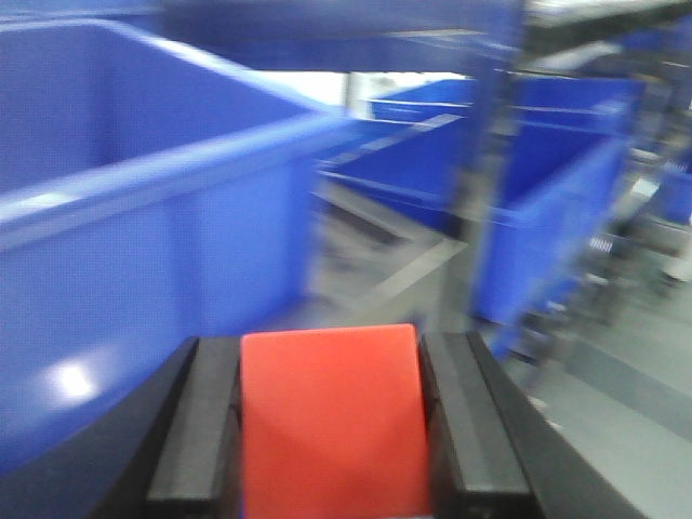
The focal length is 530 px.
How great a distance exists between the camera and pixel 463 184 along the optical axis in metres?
0.568

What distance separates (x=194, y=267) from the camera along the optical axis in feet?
1.110

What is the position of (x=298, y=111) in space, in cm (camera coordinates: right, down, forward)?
(-2.5, -9.0, 38.3)

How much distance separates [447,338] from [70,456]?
0.073 m

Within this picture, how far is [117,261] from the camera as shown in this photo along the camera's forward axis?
29.7cm

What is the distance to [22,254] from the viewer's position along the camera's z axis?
0.825 ft

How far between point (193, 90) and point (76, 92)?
0.184 meters

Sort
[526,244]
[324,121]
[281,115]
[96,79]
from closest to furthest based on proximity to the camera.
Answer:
1. [324,121]
2. [281,115]
3. [96,79]
4. [526,244]

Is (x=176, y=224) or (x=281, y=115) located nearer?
(x=176, y=224)

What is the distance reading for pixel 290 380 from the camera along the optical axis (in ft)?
0.343

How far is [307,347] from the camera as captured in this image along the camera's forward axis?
0.350ft

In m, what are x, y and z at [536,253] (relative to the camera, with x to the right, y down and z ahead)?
(0.289, 0.023, 0.764)

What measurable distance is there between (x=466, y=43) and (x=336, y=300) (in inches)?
11.00

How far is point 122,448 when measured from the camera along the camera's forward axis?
0.077 meters

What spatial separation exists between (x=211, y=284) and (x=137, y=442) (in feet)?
0.930

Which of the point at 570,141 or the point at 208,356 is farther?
the point at 570,141

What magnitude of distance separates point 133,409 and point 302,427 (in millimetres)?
32

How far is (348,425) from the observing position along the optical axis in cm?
10.3

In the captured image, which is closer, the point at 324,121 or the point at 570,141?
the point at 324,121

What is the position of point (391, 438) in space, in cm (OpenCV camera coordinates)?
(1.1, 3.9, 10.4)

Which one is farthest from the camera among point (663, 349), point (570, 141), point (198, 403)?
point (663, 349)

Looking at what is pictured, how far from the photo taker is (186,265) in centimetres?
33.3

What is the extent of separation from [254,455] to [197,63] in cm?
41.9
